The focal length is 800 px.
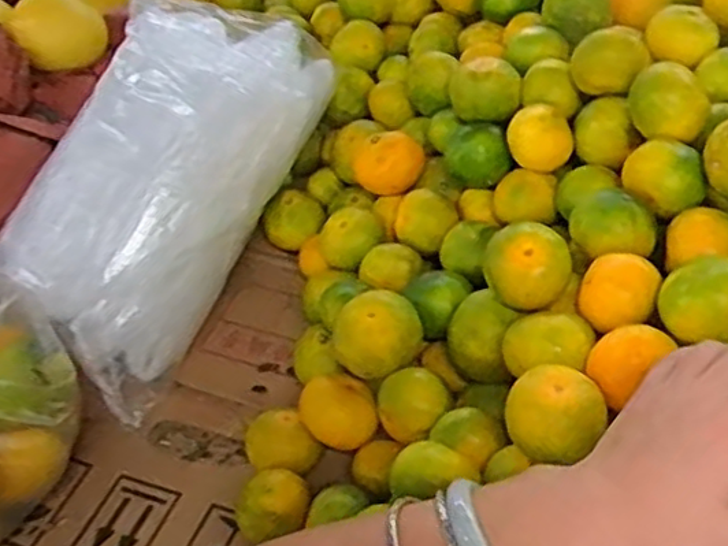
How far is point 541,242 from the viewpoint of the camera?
0.53 metres

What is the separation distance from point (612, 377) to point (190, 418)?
366mm

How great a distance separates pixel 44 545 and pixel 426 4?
0.66 meters

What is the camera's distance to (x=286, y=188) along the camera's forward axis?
78.0 centimetres

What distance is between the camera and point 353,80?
2.657ft

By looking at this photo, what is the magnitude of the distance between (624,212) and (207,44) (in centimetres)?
37.6

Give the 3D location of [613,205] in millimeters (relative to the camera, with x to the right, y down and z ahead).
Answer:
(172, -46, 540)

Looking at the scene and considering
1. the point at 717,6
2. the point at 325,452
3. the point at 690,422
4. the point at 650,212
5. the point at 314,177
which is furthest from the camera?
the point at 314,177

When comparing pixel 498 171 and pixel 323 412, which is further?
pixel 498 171

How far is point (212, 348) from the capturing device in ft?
2.35

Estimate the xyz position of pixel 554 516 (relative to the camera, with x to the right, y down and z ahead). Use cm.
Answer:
(8.7, 11.1, 36.3)

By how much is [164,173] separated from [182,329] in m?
0.13

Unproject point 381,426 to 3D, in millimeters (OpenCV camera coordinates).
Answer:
(13, 113, 595)

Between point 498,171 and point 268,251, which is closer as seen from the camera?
point 498,171

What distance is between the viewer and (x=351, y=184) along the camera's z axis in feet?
2.58

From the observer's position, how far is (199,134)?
0.66 metres

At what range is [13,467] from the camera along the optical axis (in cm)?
56.0

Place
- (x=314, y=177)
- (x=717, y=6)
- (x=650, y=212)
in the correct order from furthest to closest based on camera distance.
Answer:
(x=314, y=177) > (x=717, y=6) > (x=650, y=212)

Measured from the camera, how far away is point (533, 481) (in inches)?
14.71

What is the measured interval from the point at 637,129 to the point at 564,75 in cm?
8.9

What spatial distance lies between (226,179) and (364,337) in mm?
200

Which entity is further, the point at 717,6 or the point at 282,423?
the point at 717,6

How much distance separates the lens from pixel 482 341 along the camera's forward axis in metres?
0.56
